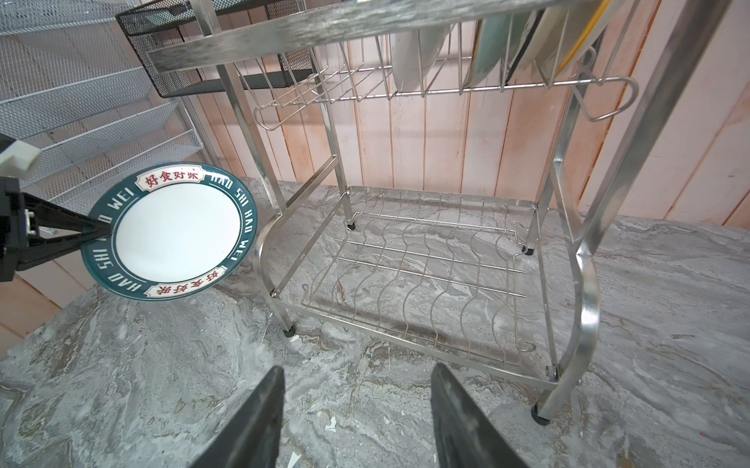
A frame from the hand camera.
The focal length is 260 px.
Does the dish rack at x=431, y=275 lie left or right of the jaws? right
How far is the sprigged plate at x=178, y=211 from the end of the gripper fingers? approximately 37.6 cm
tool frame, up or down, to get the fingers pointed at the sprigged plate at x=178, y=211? down
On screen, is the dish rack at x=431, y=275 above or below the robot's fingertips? above
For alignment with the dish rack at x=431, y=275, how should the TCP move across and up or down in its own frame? right: 11.2 cm; down: 16.2 cm
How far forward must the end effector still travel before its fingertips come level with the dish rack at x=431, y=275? approximately 28.8 cm
